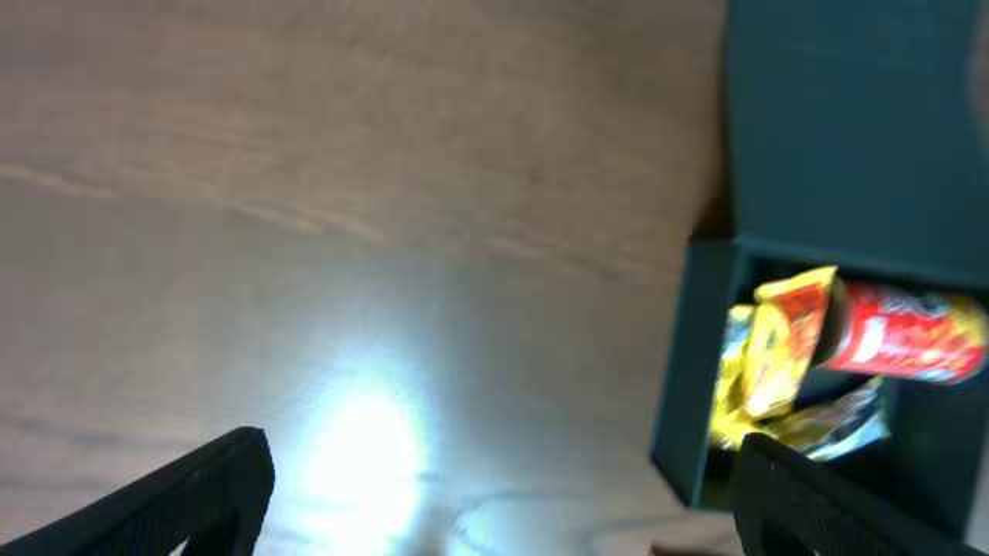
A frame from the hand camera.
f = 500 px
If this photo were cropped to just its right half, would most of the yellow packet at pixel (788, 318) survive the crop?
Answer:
yes
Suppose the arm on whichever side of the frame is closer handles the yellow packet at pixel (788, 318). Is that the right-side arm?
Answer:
yes
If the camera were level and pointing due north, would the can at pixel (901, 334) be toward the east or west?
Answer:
east
